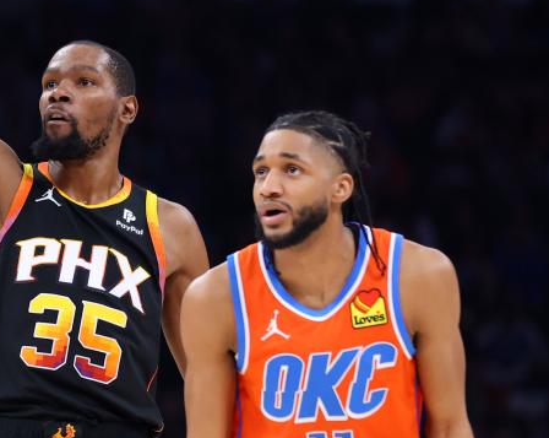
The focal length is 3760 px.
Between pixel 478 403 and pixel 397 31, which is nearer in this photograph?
pixel 478 403

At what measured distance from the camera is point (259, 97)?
110 feet

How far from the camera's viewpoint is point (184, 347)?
1056cm

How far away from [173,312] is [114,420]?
860 mm

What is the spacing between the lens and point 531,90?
113 ft

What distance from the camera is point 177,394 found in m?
29.5

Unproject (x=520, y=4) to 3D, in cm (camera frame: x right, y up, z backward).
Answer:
(235, 205, -3613)

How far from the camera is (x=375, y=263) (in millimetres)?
10393

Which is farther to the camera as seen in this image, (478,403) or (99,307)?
(478,403)

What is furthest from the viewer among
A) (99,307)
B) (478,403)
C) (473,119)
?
(473,119)

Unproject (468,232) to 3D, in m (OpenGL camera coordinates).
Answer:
(1.62, -0.11, -31.52)

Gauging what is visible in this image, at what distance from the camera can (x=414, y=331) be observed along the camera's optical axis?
1028 cm

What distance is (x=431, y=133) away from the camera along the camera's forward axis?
33.8 metres

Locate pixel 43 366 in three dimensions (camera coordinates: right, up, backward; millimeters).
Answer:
(-621, -395, -10100)

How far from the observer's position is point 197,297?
10332 mm

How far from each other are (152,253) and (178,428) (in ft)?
58.0

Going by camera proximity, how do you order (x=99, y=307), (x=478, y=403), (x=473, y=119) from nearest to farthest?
(x=99, y=307) < (x=478, y=403) < (x=473, y=119)

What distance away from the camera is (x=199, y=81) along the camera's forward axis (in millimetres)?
33823

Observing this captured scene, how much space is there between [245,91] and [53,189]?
22.9 meters

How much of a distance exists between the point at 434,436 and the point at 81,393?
96 centimetres

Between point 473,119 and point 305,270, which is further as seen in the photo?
point 473,119

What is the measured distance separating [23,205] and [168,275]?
0.57 meters

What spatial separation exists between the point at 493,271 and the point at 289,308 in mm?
20988
